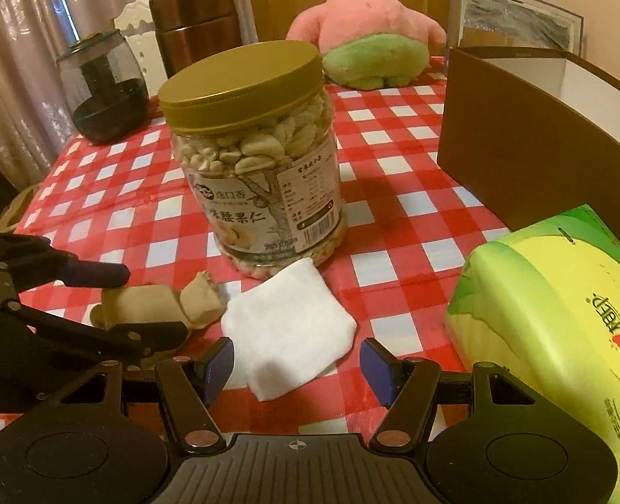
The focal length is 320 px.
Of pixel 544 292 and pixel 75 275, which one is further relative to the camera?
pixel 75 275

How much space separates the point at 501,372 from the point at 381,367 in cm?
4.1

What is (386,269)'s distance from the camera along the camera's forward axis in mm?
221

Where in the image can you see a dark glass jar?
(103, 90)

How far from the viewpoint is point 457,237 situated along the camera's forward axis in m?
0.234

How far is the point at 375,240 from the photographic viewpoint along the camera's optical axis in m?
0.239

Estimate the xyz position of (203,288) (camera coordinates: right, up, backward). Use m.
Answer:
(-0.070, -0.024, -0.208)

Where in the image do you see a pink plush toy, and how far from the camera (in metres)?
[368,29], 0.337 metres

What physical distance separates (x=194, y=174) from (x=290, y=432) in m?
0.152

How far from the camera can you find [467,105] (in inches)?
8.54

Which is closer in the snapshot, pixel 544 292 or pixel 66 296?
pixel 544 292

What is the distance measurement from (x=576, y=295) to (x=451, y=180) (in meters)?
0.195

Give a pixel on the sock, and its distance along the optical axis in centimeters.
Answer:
(154, 302), 19.8 centimeters

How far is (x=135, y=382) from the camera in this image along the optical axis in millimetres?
78

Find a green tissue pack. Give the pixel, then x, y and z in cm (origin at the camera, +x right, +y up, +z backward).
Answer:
(560, 313), at (9.9, -2.3, -9.9)

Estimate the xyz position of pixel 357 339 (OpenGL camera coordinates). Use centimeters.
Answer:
(2.9, -5.2, -19.1)

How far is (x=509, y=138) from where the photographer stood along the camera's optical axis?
7.60 inches

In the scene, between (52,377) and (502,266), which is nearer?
(52,377)

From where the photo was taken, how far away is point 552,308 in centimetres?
10.2

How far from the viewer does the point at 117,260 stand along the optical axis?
25.2cm

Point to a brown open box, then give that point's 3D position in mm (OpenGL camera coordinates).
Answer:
(525, 147), at (150, 74, -183)

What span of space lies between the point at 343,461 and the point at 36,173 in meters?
2.106

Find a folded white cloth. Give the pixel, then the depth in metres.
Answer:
[287, 327], 0.195 metres
